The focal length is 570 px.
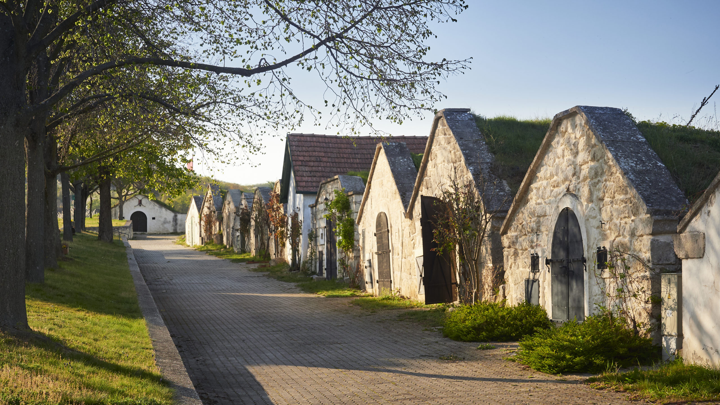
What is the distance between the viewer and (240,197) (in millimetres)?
35719

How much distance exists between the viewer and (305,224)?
2231cm

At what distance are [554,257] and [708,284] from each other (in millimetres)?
3012

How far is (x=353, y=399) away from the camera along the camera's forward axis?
5930mm

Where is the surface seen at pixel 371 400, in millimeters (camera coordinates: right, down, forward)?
(117, 2044, 5863)

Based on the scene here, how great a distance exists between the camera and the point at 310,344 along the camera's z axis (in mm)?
9234

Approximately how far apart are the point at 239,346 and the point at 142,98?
171 inches

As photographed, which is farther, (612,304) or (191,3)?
(191,3)

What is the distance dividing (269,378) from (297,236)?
16.1 m

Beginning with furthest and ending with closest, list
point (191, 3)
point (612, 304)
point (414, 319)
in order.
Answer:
point (414, 319) → point (191, 3) → point (612, 304)

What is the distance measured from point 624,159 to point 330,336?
218 inches

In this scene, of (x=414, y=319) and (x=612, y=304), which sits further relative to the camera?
(x=414, y=319)

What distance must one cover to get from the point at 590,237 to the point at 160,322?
7.46m

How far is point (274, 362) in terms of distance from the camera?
7.90m

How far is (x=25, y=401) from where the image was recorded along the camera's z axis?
177 inches

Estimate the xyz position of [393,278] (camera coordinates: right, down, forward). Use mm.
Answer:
(876, 1977, 14844)

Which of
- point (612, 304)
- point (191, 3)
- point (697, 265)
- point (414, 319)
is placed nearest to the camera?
point (697, 265)

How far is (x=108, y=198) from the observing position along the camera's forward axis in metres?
31.4

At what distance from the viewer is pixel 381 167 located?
15414 millimetres

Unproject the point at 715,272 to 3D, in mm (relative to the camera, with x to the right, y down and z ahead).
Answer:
(3673, 722, 5879)

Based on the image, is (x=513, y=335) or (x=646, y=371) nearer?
(x=646, y=371)

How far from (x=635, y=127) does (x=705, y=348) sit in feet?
11.4

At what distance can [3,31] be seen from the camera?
7.27m
